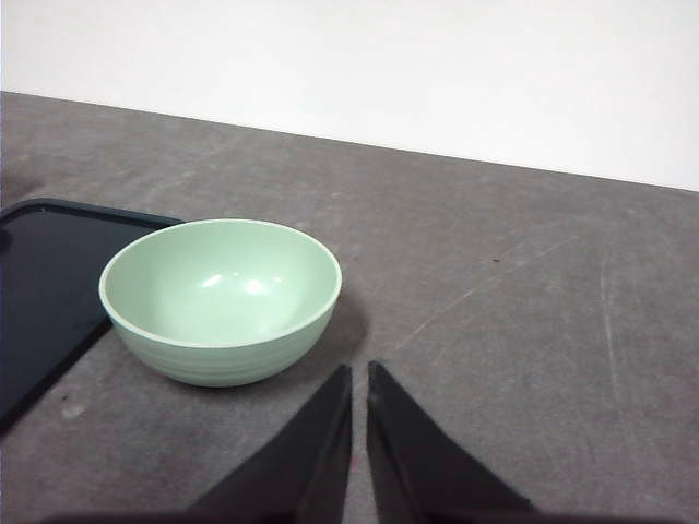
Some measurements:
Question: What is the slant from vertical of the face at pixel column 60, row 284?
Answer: 90 deg

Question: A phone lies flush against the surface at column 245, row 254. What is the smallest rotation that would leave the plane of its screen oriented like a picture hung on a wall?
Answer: 25 deg

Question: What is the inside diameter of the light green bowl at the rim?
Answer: 13.2 cm

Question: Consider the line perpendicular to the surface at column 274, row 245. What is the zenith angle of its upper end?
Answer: 67 deg

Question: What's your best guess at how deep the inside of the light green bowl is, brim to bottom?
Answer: 5.5 cm

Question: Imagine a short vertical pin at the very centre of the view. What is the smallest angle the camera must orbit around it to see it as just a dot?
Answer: 59 deg

